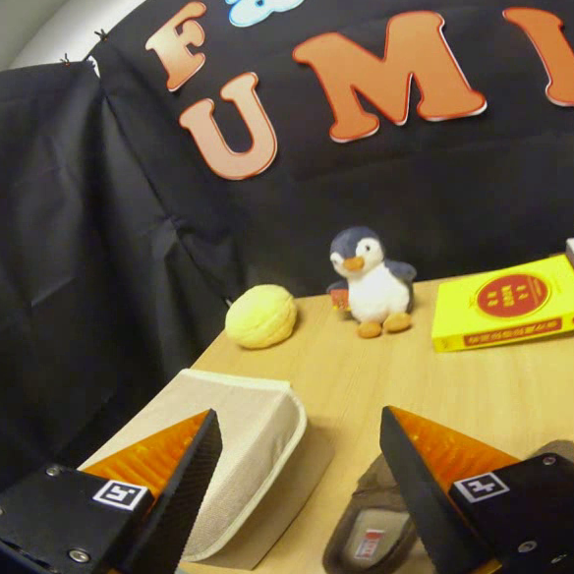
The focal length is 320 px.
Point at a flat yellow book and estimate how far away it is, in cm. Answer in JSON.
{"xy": [510, 300], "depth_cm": 44.7}
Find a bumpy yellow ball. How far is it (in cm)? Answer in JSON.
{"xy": [261, 315], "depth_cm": 65.6}
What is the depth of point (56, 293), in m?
0.733
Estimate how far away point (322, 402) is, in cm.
48.9
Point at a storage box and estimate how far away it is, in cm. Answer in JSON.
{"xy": [252, 426], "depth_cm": 27.2}
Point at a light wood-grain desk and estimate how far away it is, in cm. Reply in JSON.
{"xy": [545, 386], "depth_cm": 32.2}
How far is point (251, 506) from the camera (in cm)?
21.7
